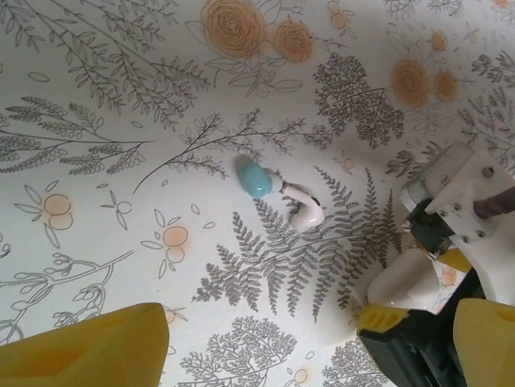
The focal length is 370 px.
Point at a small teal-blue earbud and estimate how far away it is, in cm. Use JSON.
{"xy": [254, 178], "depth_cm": 21.2}
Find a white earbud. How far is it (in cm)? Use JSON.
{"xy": [305, 211], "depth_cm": 23.2}
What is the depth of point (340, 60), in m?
0.261
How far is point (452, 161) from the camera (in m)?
0.173
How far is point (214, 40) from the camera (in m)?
0.217
